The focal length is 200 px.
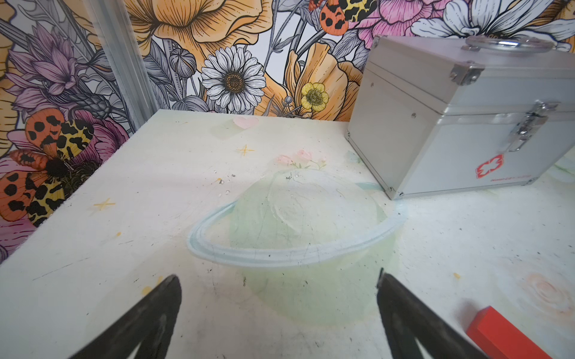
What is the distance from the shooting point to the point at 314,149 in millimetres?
358

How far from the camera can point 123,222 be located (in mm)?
230

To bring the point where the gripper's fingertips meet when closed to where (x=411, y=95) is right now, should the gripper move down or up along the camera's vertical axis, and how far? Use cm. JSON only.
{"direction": "up", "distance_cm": 13.5}

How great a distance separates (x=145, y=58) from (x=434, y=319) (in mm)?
514

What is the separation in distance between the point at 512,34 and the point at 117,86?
2.347 ft

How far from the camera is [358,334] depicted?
16.8cm

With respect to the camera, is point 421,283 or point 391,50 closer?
point 421,283

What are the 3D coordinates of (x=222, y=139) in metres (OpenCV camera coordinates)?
(-0.103, -0.057, 0.364)

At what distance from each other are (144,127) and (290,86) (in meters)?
0.290

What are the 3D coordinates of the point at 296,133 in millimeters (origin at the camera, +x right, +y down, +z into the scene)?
(31, -72, 393)

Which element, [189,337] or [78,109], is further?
[78,109]

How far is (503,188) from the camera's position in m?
0.311

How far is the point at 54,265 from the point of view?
0.192 m

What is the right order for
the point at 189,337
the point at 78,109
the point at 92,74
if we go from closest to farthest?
1. the point at 189,337
2. the point at 78,109
3. the point at 92,74

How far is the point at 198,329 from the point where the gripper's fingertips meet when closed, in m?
0.118

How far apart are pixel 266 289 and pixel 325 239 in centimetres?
8.4

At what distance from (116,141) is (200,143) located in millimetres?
172

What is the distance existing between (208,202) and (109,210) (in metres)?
0.114

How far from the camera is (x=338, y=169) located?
0.323m

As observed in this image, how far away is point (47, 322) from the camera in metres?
0.161

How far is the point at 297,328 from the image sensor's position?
0.168 metres

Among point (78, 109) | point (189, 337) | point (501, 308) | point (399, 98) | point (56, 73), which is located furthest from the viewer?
point (78, 109)

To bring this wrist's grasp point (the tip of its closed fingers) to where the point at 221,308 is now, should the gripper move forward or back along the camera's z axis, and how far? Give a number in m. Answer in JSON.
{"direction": "forward", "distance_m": 0.081}

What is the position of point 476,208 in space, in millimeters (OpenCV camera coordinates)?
(271, 47, 278)

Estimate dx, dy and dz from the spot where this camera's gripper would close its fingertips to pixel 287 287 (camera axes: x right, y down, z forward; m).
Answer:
(0.008, 0.050, 0.097)

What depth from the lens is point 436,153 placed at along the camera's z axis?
0.766 feet

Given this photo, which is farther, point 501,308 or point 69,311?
point 501,308
